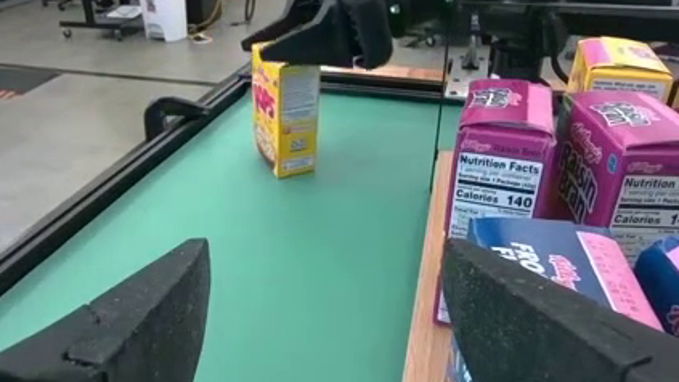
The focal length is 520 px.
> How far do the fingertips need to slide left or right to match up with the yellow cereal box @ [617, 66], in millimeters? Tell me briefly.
Just about 173 millimetres to the right.
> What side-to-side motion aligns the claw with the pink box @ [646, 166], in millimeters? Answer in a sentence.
That's 135 millimetres to the right.
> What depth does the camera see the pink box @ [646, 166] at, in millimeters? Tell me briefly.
Approximately 205 millimetres.
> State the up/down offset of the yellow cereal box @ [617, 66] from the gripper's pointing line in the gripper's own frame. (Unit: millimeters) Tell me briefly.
Estimate: 12 millimetres up.
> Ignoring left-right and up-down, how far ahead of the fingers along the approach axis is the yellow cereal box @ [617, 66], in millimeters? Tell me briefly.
188 millimetres forward.
